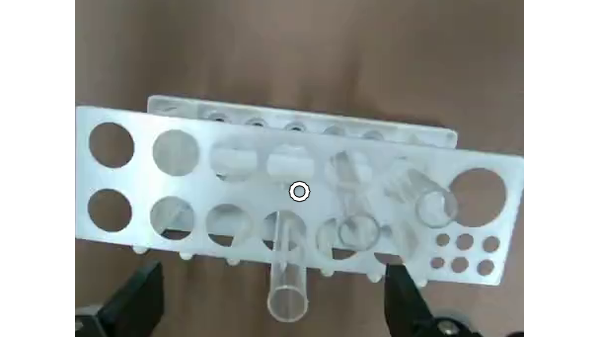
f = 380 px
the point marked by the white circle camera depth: 18.5cm
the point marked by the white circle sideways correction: 0.9cm right
